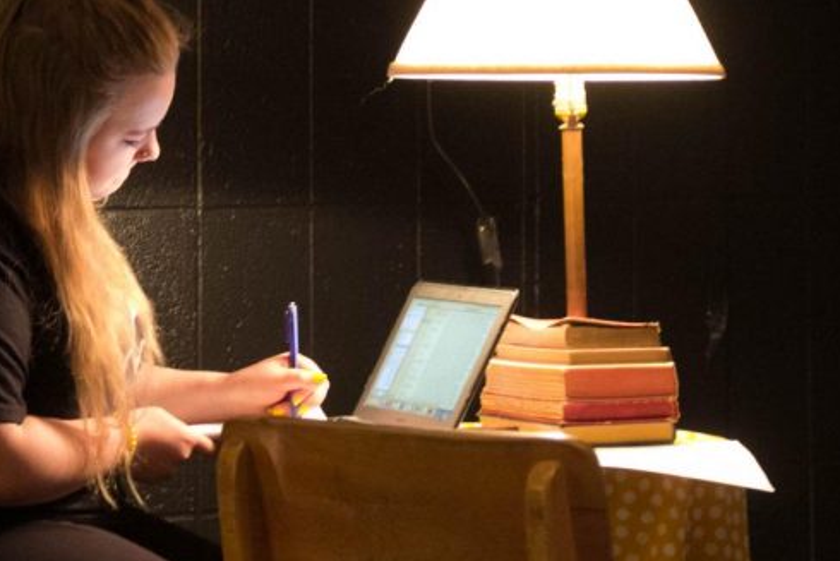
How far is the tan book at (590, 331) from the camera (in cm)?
283.0
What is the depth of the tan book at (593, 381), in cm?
282.0
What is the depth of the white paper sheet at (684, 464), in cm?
272.9
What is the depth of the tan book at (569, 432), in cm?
282.0
